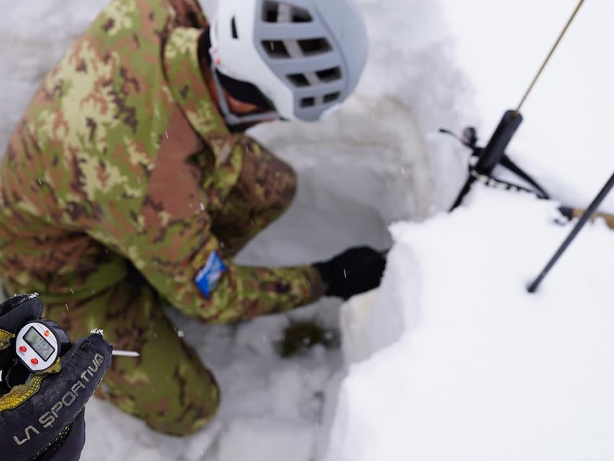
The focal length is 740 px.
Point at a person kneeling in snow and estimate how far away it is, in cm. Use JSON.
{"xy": [173, 175], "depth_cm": 134.4}
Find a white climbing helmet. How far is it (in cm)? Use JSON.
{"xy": [290, 38], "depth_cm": 122.4}
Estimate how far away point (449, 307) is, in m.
1.173
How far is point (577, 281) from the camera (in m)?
1.175
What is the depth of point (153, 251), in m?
1.378
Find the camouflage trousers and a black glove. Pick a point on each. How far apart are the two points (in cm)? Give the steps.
Camouflage trousers: pixel (153, 334), depth ≈ 163.3 cm
Black glove: pixel (352, 272), depth ≈ 163.1 cm
Offset across the image ≈ 46.0 cm
Depth offset = 163.3 - 163.1 = 0.2 cm
Straight-line distance = √(offset across the image² + depth offset²) = √(46.0² + 0.2²) = 46.0 cm
